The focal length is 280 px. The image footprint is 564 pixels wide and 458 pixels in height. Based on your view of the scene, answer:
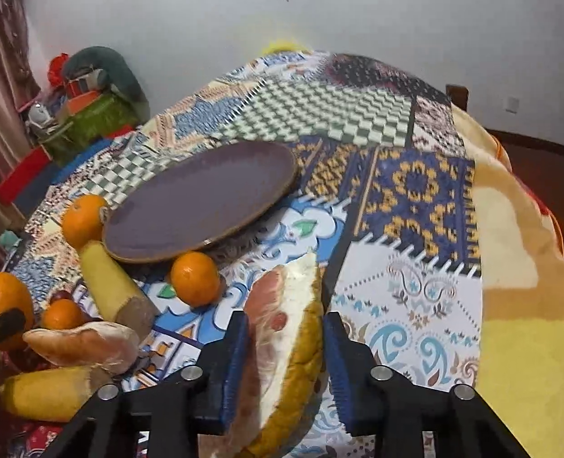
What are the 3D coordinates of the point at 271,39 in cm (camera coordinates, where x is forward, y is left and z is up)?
(115.4, 5.0, 94.4)

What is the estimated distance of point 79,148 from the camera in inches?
48.81

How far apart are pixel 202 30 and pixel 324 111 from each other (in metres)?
1.256

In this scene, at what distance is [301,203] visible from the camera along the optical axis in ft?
0.710

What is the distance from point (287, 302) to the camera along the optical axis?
120mm

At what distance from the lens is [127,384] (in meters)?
0.133

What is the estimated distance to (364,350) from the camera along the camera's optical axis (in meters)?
0.086

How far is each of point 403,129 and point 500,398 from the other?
29.4cm

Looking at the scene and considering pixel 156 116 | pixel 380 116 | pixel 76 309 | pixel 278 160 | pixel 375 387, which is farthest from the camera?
pixel 156 116

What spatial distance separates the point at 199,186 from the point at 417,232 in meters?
0.211

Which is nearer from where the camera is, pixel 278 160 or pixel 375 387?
pixel 375 387

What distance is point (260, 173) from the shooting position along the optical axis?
25.5 cm

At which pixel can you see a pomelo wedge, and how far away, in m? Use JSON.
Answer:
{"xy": [287, 347], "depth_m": 0.102}

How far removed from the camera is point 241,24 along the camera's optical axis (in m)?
1.106

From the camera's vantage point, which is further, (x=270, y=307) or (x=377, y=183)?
(x=377, y=183)

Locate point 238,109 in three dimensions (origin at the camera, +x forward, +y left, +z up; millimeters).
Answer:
(429, 71, 199)

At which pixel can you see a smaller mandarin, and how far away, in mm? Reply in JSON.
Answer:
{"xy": [61, 314], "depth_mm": 155}

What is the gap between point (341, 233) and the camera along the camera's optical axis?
18.8 centimetres

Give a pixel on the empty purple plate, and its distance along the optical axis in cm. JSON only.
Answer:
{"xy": [201, 207], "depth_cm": 25.2}

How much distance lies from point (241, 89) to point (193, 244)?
39.2 centimetres
